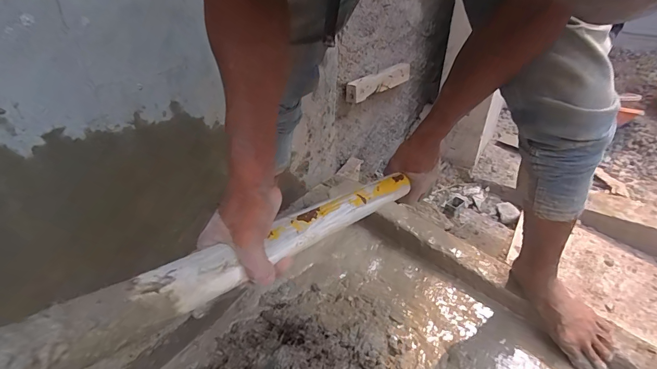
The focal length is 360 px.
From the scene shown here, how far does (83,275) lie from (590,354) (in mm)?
904

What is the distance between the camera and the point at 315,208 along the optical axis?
1.382ft

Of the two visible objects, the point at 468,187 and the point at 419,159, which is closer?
the point at 419,159

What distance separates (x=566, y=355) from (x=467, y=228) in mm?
509

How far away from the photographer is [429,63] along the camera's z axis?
1.346 meters

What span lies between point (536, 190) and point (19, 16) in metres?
0.776

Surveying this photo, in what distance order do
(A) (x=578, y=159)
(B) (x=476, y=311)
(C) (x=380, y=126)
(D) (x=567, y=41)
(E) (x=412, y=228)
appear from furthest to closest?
1. (C) (x=380, y=126)
2. (E) (x=412, y=228)
3. (B) (x=476, y=311)
4. (A) (x=578, y=159)
5. (D) (x=567, y=41)

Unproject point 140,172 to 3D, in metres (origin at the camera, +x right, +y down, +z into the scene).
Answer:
(-0.355, -0.022, 0.671)

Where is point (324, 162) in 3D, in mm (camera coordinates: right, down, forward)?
(-13, -67, 1084)

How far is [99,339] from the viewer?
0.758 feet

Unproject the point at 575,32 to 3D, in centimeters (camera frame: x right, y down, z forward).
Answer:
(27.9, -17.2, 40.3)

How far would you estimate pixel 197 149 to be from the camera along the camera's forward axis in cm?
74.6

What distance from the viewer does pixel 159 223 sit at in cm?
72.5

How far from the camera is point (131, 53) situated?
1.937ft

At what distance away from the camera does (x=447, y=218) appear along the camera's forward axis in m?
1.139

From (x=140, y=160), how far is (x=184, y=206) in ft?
0.453

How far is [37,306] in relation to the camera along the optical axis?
0.576 meters

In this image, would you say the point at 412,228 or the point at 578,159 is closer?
the point at 578,159

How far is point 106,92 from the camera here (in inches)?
23.08

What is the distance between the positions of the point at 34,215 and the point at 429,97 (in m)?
1.300

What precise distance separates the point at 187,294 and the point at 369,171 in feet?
3.615

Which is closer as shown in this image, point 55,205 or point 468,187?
point 55,205

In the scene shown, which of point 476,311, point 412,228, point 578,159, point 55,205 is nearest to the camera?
point 578,159
